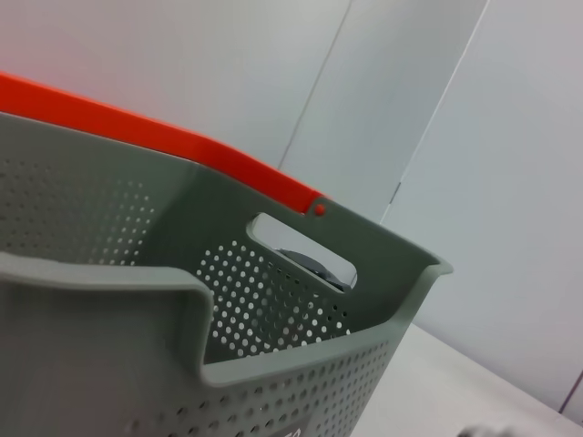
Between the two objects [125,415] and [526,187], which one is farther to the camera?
[526,187]

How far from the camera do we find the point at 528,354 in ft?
2.85

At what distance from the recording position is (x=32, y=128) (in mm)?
368

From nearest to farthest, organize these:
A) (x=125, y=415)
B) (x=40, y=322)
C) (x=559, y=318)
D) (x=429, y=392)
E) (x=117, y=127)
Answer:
(x=40, y=322) → (x=125, y=415) → (x=117, y=127) → (x=429, y=392) → (x=559, y=318)

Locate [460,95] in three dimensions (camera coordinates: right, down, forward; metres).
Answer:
(0.286, -0.209, 0.916)

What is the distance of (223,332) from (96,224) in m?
0.14

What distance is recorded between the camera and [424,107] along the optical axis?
3.013ft

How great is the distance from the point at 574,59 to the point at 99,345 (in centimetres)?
88.4

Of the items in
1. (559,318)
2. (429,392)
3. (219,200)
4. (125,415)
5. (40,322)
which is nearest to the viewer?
(40,322)

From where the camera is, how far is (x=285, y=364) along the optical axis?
0.21 metres

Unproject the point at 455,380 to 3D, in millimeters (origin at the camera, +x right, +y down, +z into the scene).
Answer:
(229, 212, 752)

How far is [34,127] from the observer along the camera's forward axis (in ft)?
1.21

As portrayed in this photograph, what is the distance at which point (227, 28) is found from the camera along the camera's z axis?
20.07 inches

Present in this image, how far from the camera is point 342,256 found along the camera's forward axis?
438 millimetres

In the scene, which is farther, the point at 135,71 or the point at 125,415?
the point at 135,71

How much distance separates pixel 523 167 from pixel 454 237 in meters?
0.15

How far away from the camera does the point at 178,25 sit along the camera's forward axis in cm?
46.7

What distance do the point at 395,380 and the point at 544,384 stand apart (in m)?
0.33

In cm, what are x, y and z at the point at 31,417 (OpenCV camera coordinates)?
(-6.3, 4.8, 13.9)

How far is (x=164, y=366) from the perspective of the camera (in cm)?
16.5

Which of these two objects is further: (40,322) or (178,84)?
(178,84)

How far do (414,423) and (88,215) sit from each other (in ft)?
1.26

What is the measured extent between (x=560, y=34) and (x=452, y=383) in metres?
0.54
